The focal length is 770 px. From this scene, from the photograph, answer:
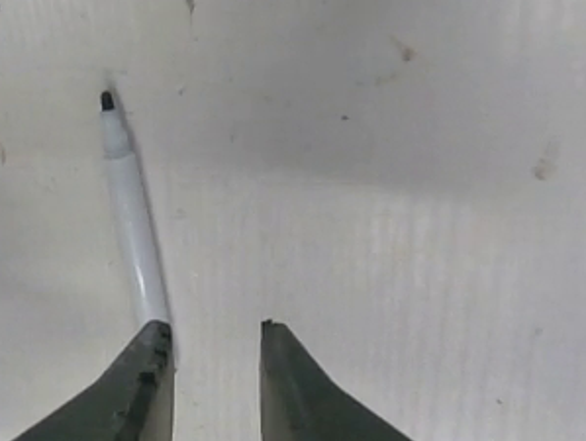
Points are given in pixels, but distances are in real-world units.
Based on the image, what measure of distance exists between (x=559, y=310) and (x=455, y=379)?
34 mm

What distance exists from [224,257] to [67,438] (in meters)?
0.127

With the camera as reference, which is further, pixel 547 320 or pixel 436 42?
pixel 547 320

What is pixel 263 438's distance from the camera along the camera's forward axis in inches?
5.72

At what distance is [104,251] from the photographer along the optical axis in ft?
0.717

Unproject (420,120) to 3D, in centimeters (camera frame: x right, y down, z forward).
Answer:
(3.0, -2.4, 19.0)

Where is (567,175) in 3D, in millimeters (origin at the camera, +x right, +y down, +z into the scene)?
(65, -11, 189)

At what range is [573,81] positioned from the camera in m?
0.181

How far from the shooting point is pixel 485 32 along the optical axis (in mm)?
180

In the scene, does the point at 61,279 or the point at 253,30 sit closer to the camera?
the point at 253,30

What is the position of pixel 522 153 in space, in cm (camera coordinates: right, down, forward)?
(5.4, -1.6, 18.9)

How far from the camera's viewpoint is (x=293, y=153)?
0.198 meters

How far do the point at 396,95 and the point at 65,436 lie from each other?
127 mm

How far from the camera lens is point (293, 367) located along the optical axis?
0.383 ft

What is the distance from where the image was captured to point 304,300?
0.700 feet

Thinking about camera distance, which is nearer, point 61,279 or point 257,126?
point 257,126

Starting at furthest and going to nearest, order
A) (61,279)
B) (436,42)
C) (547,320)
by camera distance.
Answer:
(61,279)
(547,320)
(436,42)

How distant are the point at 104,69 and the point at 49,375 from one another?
103 millimetres

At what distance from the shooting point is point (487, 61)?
182mm

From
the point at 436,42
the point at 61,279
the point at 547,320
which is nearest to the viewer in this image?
the point at 436,42

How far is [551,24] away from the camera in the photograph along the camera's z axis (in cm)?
17.7

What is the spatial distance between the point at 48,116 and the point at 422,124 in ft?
0.328

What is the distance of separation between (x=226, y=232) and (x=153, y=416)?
4.15 inches
